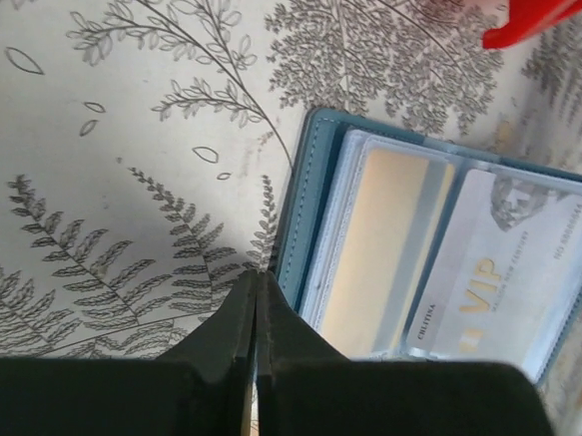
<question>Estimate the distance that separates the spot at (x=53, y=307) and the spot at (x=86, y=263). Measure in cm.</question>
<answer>1.5</answer>
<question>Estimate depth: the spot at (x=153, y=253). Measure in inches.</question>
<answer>5.0</answer>
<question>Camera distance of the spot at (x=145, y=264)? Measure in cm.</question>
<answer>12.6</answer>
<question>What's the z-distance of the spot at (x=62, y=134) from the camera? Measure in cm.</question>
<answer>10.3</answer>
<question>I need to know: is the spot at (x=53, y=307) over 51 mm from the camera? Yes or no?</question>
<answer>yes</answer>
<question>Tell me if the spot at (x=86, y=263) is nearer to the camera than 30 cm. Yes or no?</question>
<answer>yes</answer>
